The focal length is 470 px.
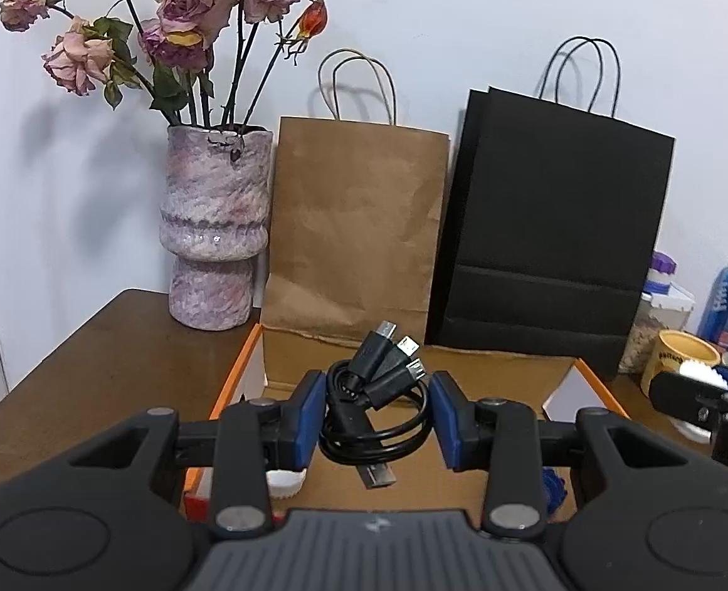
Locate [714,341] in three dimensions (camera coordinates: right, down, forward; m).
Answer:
(0.587, 0.087, 0.624)

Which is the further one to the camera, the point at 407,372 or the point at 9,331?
the point at 9,331

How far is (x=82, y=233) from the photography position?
0.62 m

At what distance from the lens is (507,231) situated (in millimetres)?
499

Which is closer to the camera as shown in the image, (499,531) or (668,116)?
(499,531)

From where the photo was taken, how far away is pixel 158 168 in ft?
1.93

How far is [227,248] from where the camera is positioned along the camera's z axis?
0.50m

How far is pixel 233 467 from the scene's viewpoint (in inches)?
2.96

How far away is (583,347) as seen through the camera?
0.54m

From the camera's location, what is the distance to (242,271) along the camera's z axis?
1.806 feet

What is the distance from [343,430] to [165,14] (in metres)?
0.38

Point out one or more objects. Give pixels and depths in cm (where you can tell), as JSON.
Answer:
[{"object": "brown paper bag", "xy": [354, 224], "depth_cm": 54.4}, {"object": "brown table", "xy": [88, 375], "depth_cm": 41.5}, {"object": "coiled black USB cable", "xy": [375, 412]}, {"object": "black paper bag", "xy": [555, 230], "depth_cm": 49.6}, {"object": "orange-edged cardboard box", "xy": [592, 381], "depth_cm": 41.2}]

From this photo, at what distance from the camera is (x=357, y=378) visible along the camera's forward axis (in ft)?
0.51

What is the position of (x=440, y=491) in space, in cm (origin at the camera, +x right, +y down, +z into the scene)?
(6.1, 16.0, 35.5)

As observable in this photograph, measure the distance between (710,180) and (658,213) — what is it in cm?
22.6

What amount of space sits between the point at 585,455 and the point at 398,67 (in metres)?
0.55

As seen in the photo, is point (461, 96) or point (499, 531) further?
point (461, 96)

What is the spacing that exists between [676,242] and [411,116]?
45.9cm
